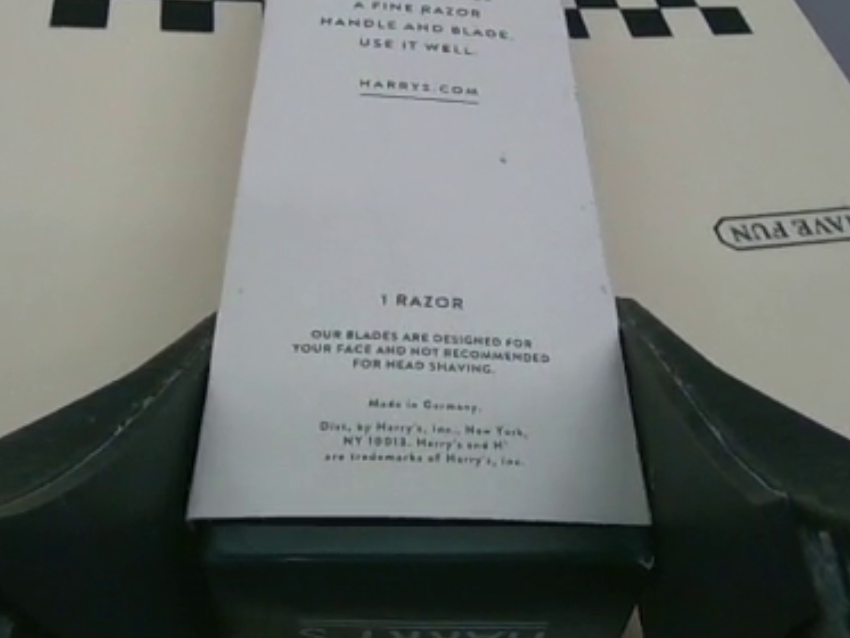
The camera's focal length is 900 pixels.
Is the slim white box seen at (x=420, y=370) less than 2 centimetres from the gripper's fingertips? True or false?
false
